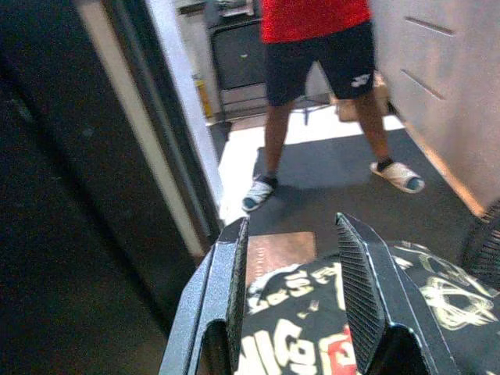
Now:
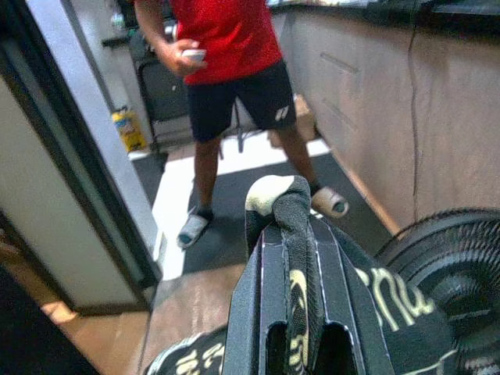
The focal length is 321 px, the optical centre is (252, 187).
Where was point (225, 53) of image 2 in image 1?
[309, 9]
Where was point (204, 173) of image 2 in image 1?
[274, 137]
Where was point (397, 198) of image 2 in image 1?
[486, 175]
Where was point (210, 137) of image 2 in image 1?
[285, 101]
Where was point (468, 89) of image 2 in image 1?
out of view
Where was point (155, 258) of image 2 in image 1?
[221, 217]
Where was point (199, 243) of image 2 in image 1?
[263, 208]
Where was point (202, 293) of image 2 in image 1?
[266, 254]
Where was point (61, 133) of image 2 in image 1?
[149, 83]
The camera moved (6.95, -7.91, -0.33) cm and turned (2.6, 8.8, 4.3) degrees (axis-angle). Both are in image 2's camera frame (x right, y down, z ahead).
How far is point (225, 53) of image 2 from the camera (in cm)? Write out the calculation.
Same point in image 1: (309, 9)
Lens distortion: small
Without the rotation = (309, 9) rotated by (-2.6, -8.8, -4.3) degrees = (246, 28)
Disparity in y = 28 − 53 = -25 px
Pixels from centre = 28 − 187 = -159 px
Depth = (focal length × move down − pixels from centre × move ahead) / disparity = (321 × (-7.91) − (-159) × (-0.33)) / (-25) = (-2539.11 − 52.47) / (-25) = -2591.58 / (-25) = 103.7 cm
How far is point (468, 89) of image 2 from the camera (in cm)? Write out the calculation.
Same point in image 1: out of view, so can't triangulate
Depth by eye ≈ 69.8 cm
